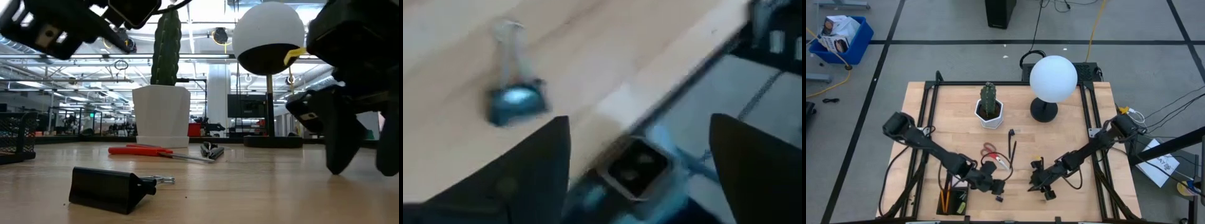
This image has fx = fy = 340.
(1) Follow the gripper's pointing line: does it get within 4 cm of the clip at pixel column 512, row 84?
Solution: No
(2) How far ahead of the fingertips, in the direction they point, is the clip at pixel column 512, row 84?
Solution: 8.0 cm in the pointing direction.
